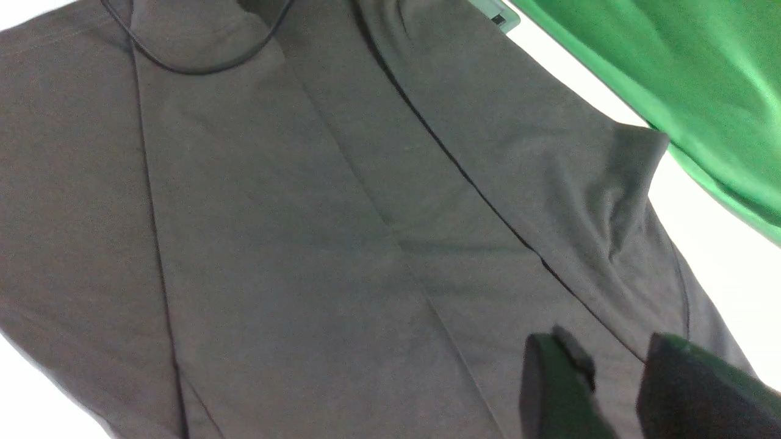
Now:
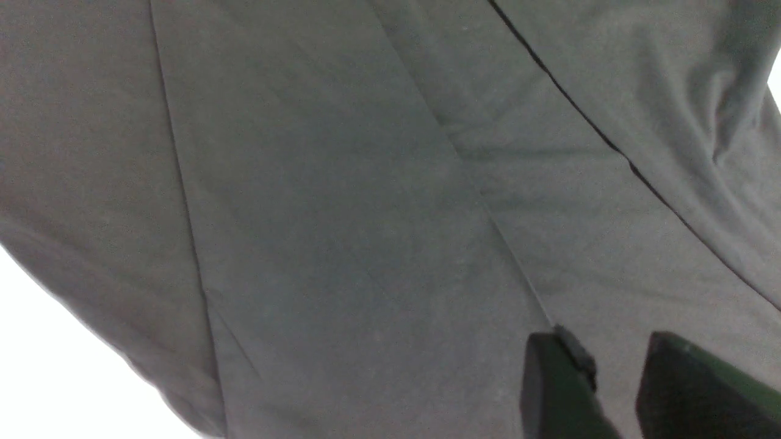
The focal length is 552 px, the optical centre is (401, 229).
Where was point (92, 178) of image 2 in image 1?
[82, 264]
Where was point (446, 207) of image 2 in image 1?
[391, 292]
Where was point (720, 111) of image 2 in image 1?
[612, 219]
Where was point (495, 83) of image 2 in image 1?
[431, 191]
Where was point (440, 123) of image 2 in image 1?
[386, 223]
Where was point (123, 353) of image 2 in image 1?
[103, 419]
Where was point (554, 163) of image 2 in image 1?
[480, 257]
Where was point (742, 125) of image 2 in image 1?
[630, 230]
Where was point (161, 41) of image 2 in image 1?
[151, 151]
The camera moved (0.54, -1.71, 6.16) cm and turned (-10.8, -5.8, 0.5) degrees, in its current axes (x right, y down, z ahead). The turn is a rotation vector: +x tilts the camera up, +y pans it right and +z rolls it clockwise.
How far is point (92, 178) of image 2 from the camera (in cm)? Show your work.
In image 1: (82, 264)
Lens distortion: small
Corrected for the turn = (82, 264) rotated by (10.8, 5.8, -0.5) degrees = (151, 163)
Shift in x = 151 - 92 = 59 px
Pixels from centre = 151 - 401 = -250 px
Depth = (focal length * move right - pixels from centre * move ahead) / shift = (552 * 0.54 - (-250) * 6.16) / 59 = (298.08 - (-1540)) / 59 = 1838.08 / 59 = 31.2 cm
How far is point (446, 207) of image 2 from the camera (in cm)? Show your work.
In image 1: (391, 292)
Lens distortion: small
Corrected for the turn = (391, 292) rotated by (10.8, 5.8, -0.5) degrees = (447, 187)
Shift in y = 187 - 207 = -20 px
Pixels from centre = 187 - 229 = -42 px
Depth = (focal length * move down - pixels from centre * move ahead) / shift = (552 * (-1.71) - (-42) * 6.16) / (-20) = (-943.92 - (-258.72)) / (-20) = -685.2 / (-20) = 34.3 cm
